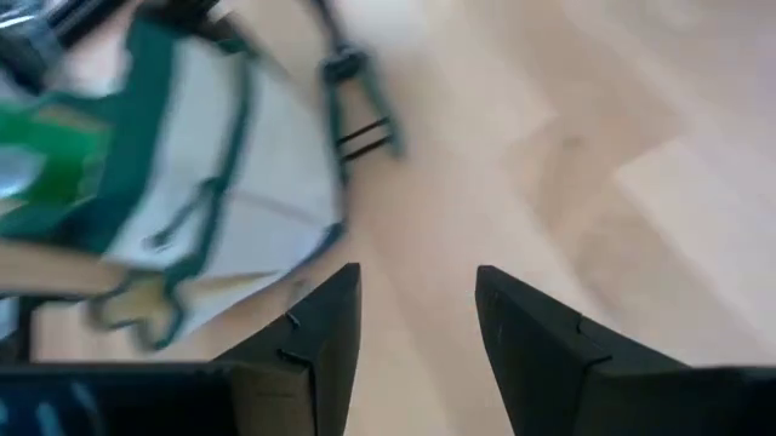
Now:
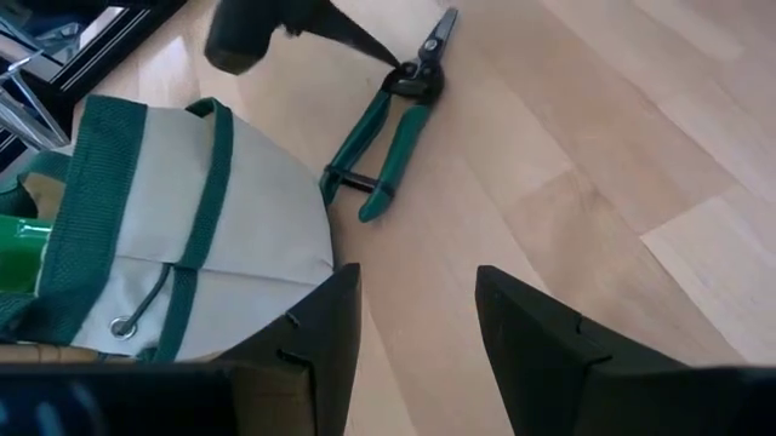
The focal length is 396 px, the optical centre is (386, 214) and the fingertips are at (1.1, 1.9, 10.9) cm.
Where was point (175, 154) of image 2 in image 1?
[209, 83]
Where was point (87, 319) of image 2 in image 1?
[124, 230]
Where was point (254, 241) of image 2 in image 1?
[274, 173]
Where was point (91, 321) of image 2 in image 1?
[127, 233]
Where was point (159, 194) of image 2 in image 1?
[194, 117]
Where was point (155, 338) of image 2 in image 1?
[185, 254]
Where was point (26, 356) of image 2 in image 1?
[63, 260]
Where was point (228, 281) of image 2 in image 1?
[252, 208]
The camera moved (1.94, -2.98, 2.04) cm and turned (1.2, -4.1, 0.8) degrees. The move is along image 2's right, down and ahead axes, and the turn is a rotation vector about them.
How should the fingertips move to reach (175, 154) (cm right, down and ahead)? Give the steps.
In image 1: (209, 83)
Lens distortion: small
Corrected for the turn = (209, 83) rotated by (-1.2, 4.1, -0.8) degrees = (241, 98)
Shift in x = 241 - 175 = 66 px
Pixels from centre = 241 - 386 = -145 px
Depth = (focal length · move right - pixels from centre · move ahead) / shift = (396 · 1.94 - (-145) · 2.04) / 66 = (768.24 - (-295.8)) / 66 = 1064.04 / 66 = 16.1 cm
Right of the camera = (x - centre x) · depth / focal length = (175 - 386) · 16.1 / 396 = -8.6 cm
Down from the camera = (y - centre y) · depth / focal length = (154 - 214) · 16.1 / 396 = -2.4 cm
Offset = (right, down, depth) - fingertips = (-8.6, -2.4, 16.1) - (1.1, 1.9, 10.9) = (-9.7, -4.3, 5.2) cm
Between the fingers? no
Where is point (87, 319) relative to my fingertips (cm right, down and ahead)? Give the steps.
In image 1: (124, 230)
Lens distortion: small
Corrected for the turn = (124, 230) rotated by (-1.2, 4.1, -0.8) degrees = (163, 241)
Shift in y = 241 - 319 = -78 px
Pixels from centre = 241 - 214 = 27 px
Depth = (focal length · move down - pixels from centre · move ahead) / shift = (396 · (-2.98) - 27 · 2.04) / (-78) = (-1180.08 - 55.08) / (-78) = -1235.16 / (-78) = 15.8 cm
Right of the camera = (x - centre x) · depth / focal length = (87 - 386) · 15.8 / 396 = -11.9 cm
Down from the camera = (y - centre y) · depth / focal length = (319 - 214) · 15.8 / 396 = 4.2 cm
Offset = (right, down, depth) - fingertips = (-11.9, 4.2, 15.8) - (1.1, 1.9, 10.9) = (-13.0, 2.3, 4.9) cm
Between the fingers? no
